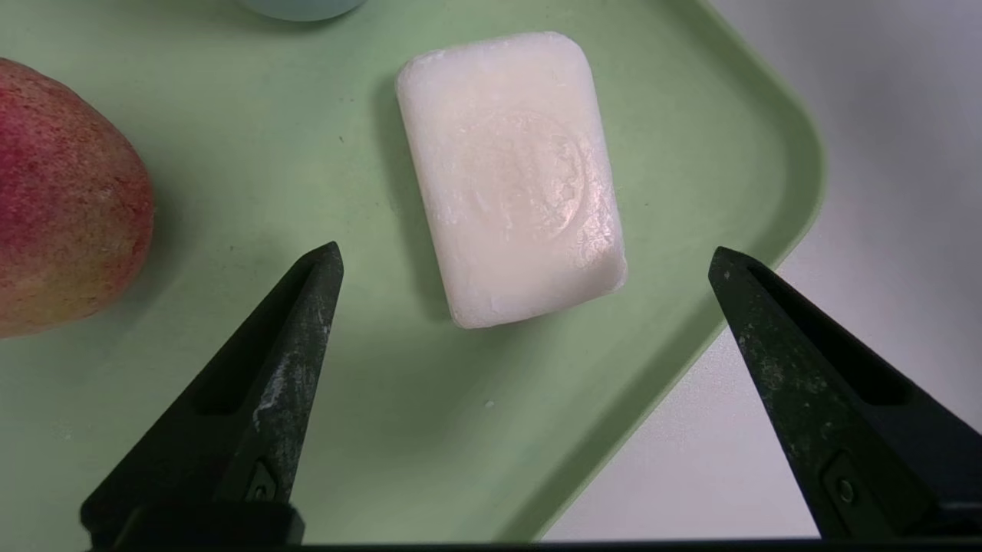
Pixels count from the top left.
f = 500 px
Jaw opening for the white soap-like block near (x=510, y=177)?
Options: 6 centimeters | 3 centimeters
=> 6 centimeters
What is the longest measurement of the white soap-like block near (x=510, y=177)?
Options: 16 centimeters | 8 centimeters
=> 8 centimeters
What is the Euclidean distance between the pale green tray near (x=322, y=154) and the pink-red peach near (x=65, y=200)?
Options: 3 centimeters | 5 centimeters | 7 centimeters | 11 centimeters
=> 7 centimeters
